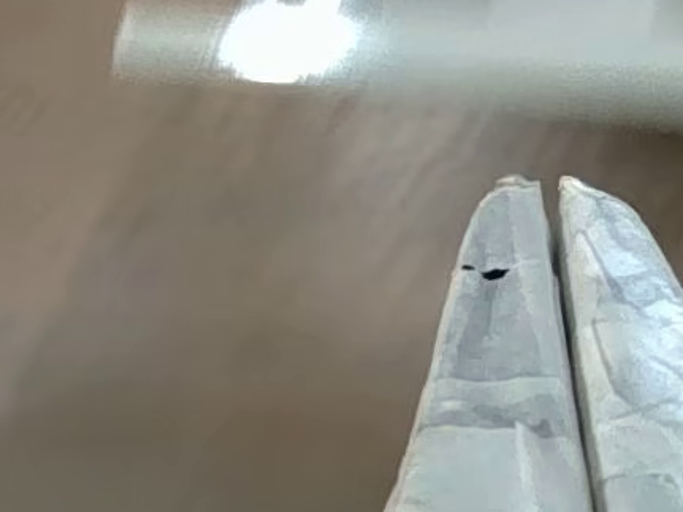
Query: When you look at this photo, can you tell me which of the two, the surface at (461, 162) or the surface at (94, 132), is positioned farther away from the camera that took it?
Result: The surface at (94, 132).
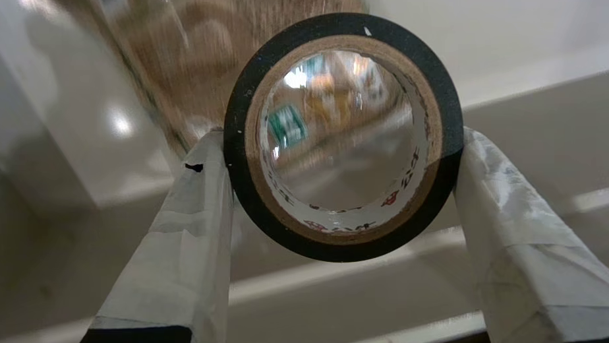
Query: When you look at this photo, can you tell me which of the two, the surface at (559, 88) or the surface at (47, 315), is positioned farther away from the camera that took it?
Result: The surface at (559, 88).
